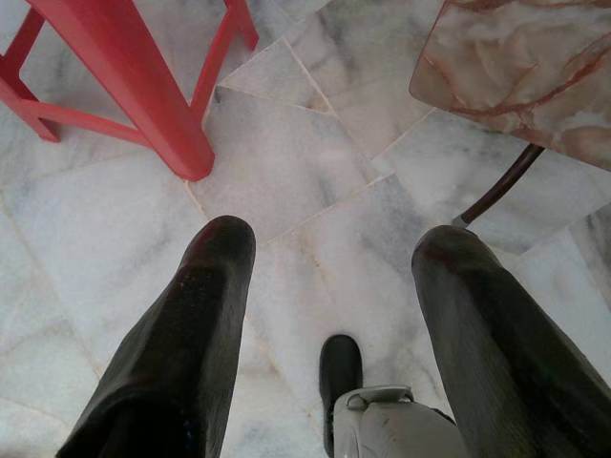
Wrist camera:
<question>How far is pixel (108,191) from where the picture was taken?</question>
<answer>27.6 inches</answer>
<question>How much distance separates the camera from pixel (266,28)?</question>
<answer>31.0 inches</answer>
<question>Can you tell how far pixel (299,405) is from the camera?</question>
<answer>24.7 inches</answer>
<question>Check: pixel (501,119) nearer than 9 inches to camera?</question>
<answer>No</answer>
